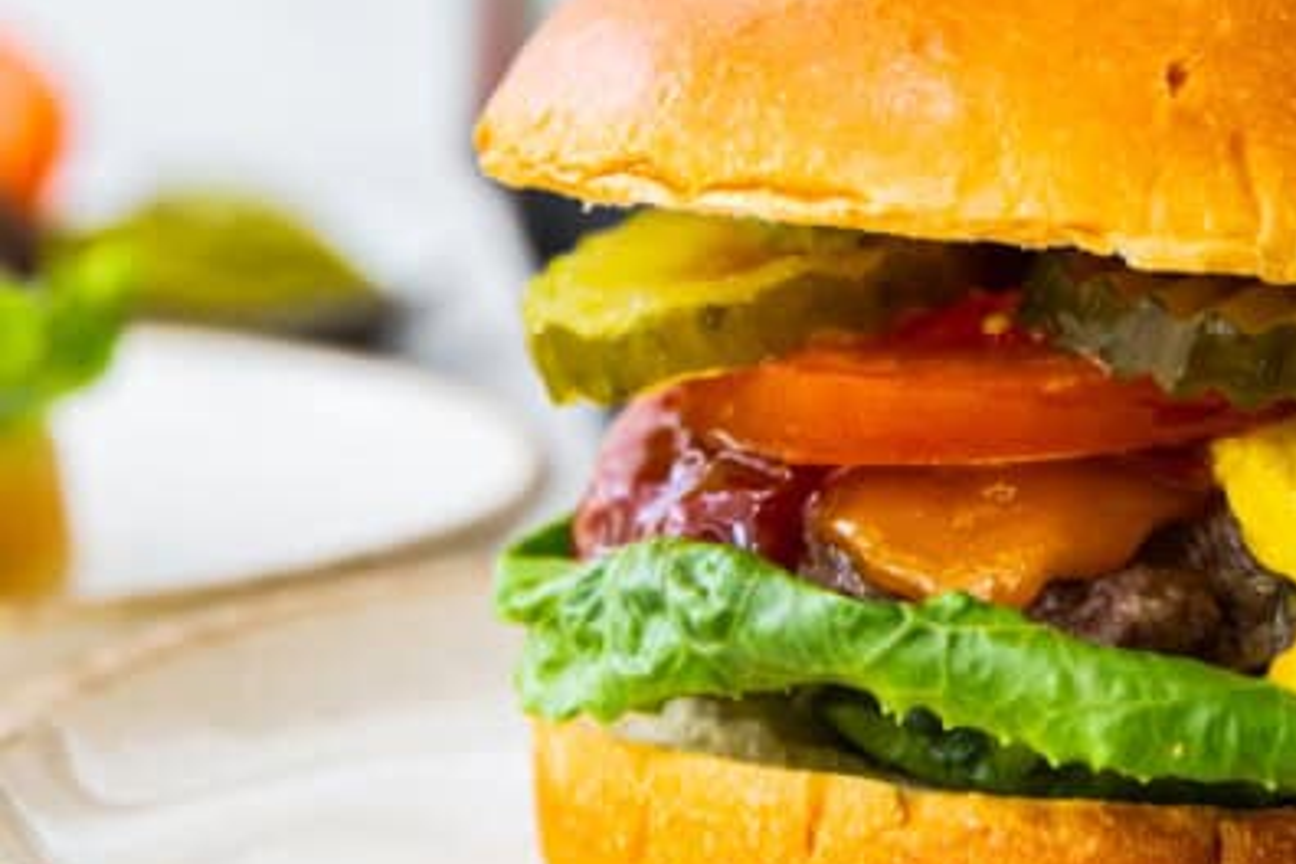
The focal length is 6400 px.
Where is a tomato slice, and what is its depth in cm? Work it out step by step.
Position in the image: (944, 397)
Edge pixels: (669, 397), (1245, 417)
Size in the image = √((1245 - 669)² + (417 - 397)²) = 576 px
Physical size ≈ 5.0 cm
Distance = focal length · physical size / size in the image = 6400 · 5.0 / 576 = 55.6 cm
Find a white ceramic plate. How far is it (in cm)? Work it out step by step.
Position in the image: (273, 463)
Edge pixels: (63, 476), (538, 450)
Size in the image = √((538 - 63)² + (476 - 450)²) = 476 px
Physical size ≈ 5.9 cm
Distance = focal length · physical size / size in the image = 6400 · 5.9 / 476 = 79.3 cm
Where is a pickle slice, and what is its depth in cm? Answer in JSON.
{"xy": [1255, 328], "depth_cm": 54.0}
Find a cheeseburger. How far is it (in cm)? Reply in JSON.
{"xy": [1127, 456], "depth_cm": 55.6}
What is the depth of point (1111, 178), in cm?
52.4
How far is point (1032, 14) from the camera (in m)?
0.534
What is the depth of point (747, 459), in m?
0.570
